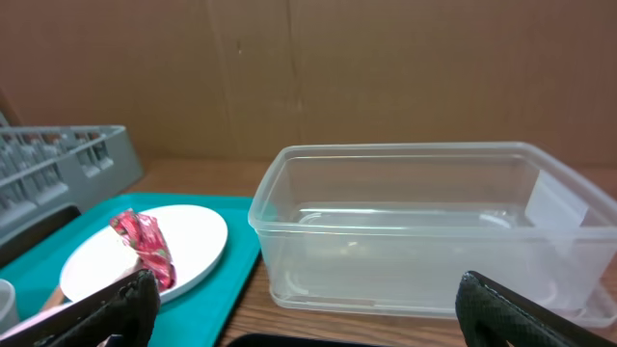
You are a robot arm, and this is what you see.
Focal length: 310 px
Q: Robot, is the round white plate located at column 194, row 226 under 80 centimeters from your finger tips? Return JSON.
A: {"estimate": true}
